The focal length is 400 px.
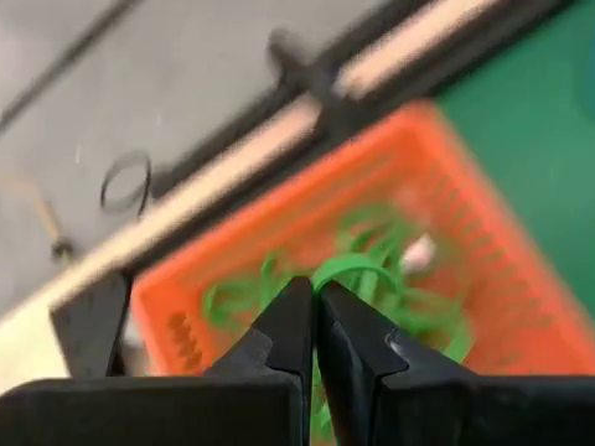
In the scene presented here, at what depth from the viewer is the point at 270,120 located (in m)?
0.230

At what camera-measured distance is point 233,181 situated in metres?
0.229

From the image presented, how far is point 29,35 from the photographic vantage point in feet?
5.348

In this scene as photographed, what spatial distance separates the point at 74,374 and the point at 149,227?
0.318 ft

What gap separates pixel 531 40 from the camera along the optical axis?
202 millimetres

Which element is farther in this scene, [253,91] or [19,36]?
[19,36]

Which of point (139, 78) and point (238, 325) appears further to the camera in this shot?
point (139, 78)

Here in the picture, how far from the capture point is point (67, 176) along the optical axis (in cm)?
139.2

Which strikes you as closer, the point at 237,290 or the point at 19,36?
the point at 237,290

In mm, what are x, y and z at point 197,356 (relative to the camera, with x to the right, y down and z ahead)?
(-50, 66, 195)

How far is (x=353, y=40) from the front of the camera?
9.13 inches

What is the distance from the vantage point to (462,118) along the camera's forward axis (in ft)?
0.679

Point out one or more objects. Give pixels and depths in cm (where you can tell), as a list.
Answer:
- orange basket [458,223]: 17.7 cm
- green rubber band [352,271]

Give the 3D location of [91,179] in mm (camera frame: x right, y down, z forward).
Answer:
(-716, -153, 1350)

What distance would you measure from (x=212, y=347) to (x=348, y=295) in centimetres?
13.4

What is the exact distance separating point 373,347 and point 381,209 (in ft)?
0.458

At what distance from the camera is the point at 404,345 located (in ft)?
0.223

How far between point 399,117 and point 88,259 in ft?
0.718
